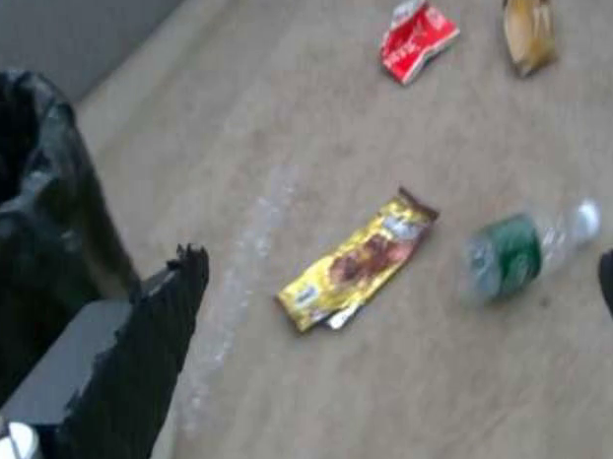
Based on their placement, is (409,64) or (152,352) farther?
(409,64)

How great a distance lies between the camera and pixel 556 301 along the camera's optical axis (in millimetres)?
496

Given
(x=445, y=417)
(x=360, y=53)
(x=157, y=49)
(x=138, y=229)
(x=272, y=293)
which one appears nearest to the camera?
(x=445, y=417)

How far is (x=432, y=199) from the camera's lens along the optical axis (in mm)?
635

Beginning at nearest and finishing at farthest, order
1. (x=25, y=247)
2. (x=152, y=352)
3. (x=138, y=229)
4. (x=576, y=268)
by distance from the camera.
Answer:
1. (x=152, y=352)
2. (x=25, y=247)
3. (x=576, y=268)
4. (x=138, y=229)

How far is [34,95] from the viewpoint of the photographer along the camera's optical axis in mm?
391

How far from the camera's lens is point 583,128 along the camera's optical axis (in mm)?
652

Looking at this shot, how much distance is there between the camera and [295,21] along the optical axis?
1044 mm

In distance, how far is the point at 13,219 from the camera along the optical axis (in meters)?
0.29

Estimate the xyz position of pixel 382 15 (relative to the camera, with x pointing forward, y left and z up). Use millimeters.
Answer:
(980, -157, 324)

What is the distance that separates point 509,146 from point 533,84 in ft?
0.44

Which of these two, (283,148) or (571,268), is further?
(283,148)

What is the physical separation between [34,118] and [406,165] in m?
0.46

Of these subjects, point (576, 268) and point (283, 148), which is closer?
point (576, 268)

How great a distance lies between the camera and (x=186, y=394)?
0.54 meters

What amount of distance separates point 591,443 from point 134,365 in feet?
1.46

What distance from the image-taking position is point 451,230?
0.59 m

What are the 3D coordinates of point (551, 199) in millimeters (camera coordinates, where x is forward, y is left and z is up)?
(585, -315, 30)

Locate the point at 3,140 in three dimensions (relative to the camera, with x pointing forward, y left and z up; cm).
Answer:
(44.4, 25.4, 5.6)

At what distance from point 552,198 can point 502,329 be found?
0.18 metres

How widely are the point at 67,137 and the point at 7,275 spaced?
90 mm

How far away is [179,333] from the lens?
0.11m

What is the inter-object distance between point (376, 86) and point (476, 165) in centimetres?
24.1
